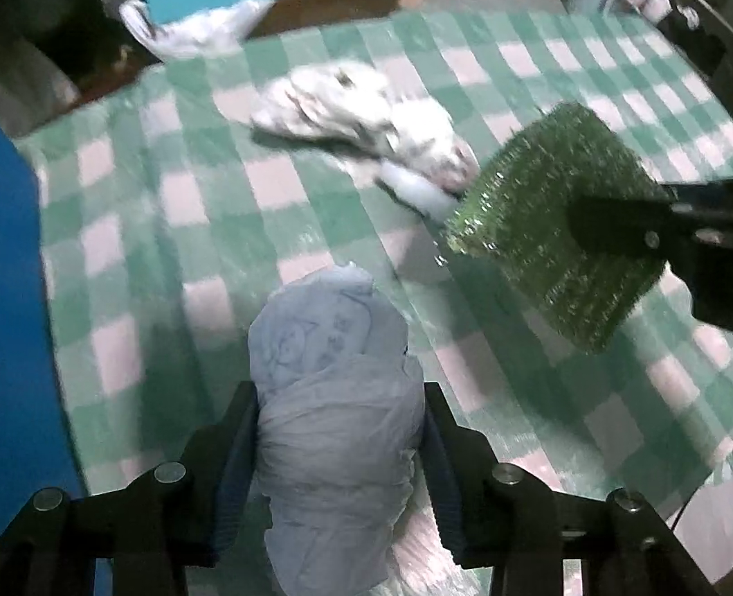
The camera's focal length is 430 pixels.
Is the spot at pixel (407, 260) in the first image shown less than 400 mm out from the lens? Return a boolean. true
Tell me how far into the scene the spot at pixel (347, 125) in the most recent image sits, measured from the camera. 221 mm
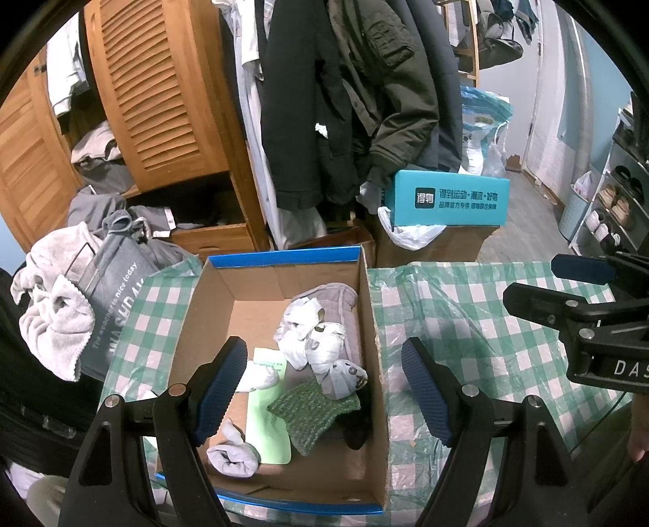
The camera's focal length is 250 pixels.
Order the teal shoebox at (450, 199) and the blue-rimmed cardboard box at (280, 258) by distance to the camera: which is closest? the blue-rimmed cardboard box
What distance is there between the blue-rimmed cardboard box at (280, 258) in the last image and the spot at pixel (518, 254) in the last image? 1114 mm
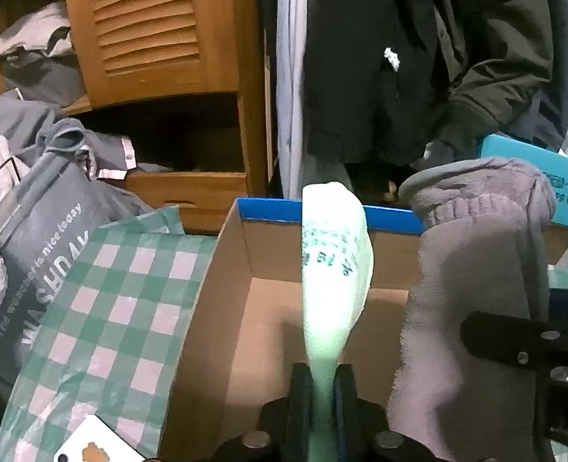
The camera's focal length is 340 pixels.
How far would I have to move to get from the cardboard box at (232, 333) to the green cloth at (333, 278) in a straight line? 205 mm
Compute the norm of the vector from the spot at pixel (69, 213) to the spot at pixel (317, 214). 444 mm
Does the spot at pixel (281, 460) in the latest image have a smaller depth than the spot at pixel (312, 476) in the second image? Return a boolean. true
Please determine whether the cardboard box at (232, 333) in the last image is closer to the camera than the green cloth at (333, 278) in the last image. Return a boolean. false
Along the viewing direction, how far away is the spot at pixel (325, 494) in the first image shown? 90 mm
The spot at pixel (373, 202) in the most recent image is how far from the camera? 865 mm
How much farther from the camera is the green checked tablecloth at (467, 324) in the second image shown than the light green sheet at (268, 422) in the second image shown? 67 mm
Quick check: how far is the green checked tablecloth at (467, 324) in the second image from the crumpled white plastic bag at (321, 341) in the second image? 250 mm
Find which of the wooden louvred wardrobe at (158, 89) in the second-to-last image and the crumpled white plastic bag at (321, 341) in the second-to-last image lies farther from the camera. the wooden louvred wardrobe
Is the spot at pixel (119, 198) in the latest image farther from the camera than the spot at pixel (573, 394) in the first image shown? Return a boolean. true
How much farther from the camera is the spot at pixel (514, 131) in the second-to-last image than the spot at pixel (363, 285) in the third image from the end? 1058 mm
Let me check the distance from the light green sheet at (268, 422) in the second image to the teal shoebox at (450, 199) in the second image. 590 mm
